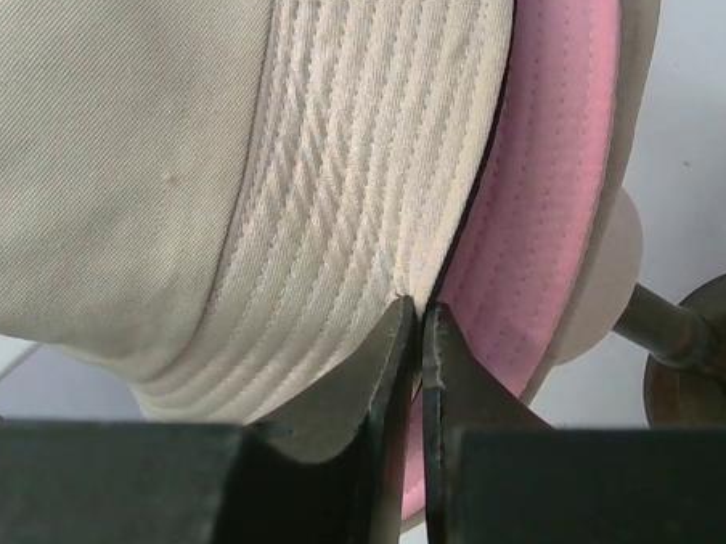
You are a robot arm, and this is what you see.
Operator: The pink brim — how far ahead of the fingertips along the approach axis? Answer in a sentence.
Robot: The approach depth from the fingertips to the pink brim is about 0.016 m.
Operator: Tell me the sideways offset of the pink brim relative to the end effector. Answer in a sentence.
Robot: The lateral shift required before the jaws line up with the pink brim is 0.022 m to the right.
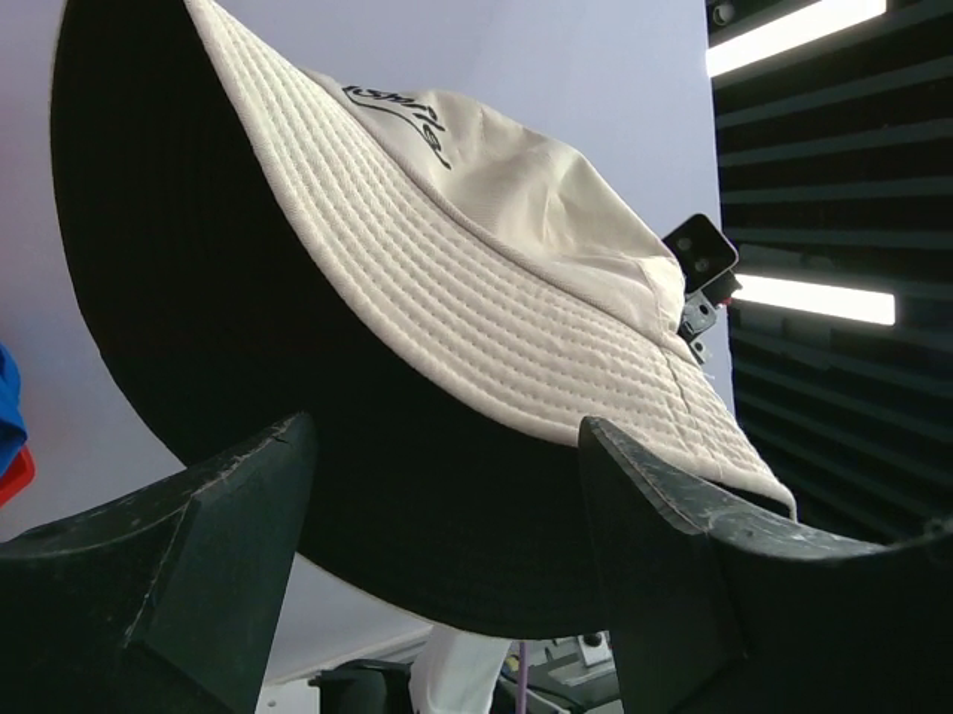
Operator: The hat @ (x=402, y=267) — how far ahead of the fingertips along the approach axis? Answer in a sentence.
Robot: The approach depth from the fingertips to the hat @ (x=402, y=267) is about 0.037 m.
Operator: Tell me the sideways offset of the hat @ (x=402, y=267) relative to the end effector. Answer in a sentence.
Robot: The lateral shift required before the jaws line up with the hat @ (x=402, y=267) is 0.012 m to the left.
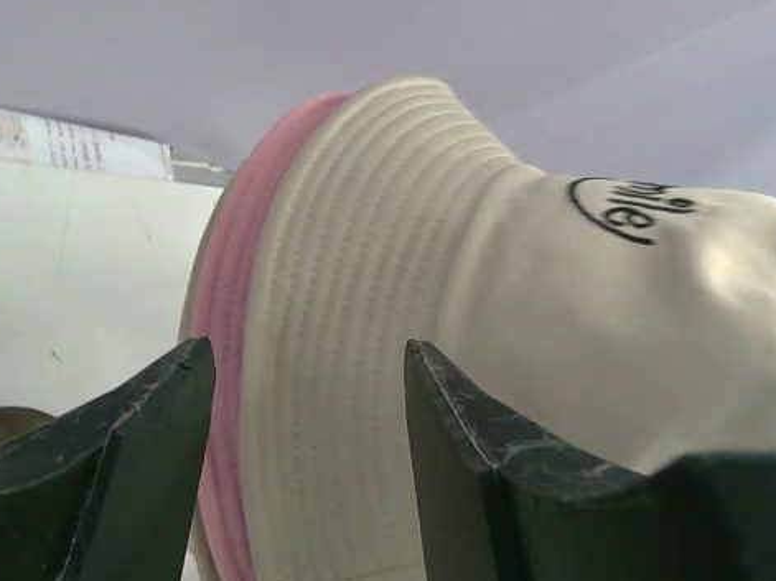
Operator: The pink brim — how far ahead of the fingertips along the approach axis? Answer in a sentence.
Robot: The approach depth from the fingertips to the pink brim is about 0.042 m.
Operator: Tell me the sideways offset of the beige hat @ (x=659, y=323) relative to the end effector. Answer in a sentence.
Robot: The lateral shift required before the jaws line up with the beige hat @ (x=659, y=323) is 0.092 m to the right.
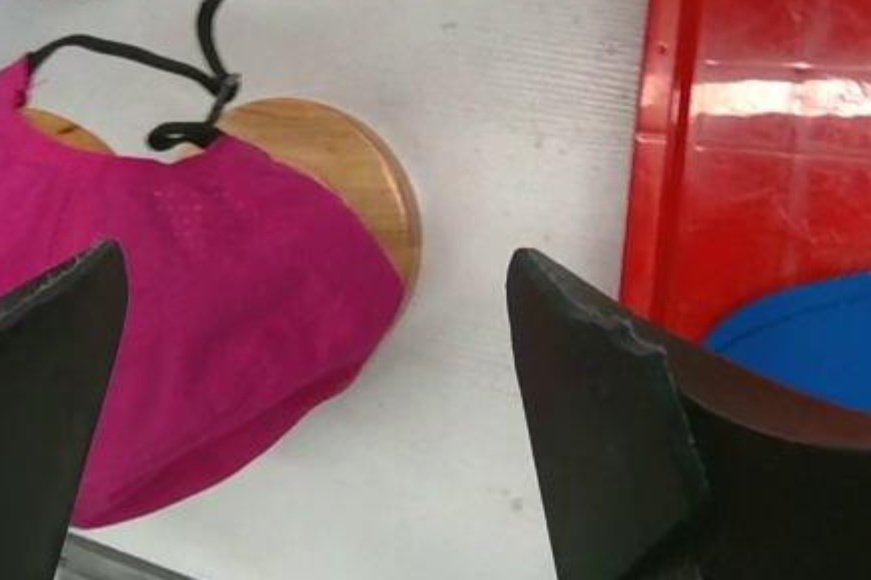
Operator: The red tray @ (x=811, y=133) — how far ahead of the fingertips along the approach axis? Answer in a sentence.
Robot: The approach depth from the fingertips to the red tray is about 0.158 m.
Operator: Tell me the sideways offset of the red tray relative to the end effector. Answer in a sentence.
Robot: The lateral shift required before the jaws line up with the red tray is 0.215 m to the right.
